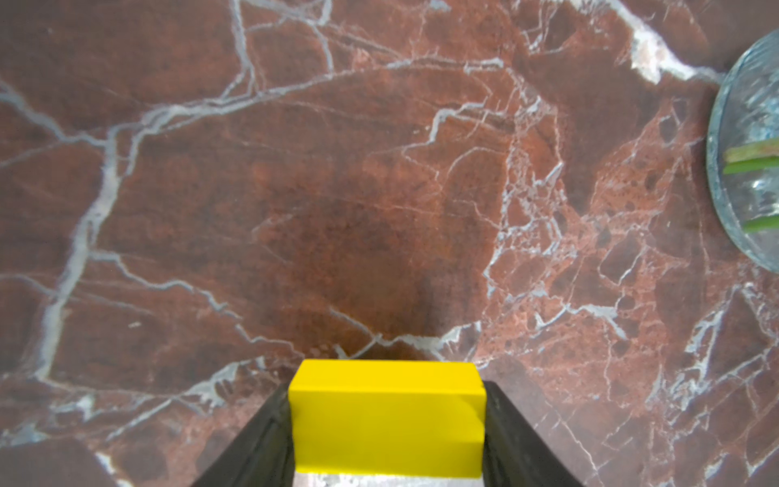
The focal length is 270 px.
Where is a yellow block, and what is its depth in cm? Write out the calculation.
Location: (382, 416)
Endpoints: (291, 414), (484, 421)
Apparent span = √((484 - 291)² + (421 - 414)²) = 193 px
Real span ≈ 5.5 cm
Distance from the camera = focal length × real span / apparent span = 270 × 5.5 / 193 = 7.7 cm
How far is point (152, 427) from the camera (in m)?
0.098
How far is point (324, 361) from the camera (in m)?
0.090
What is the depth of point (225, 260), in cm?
10.1
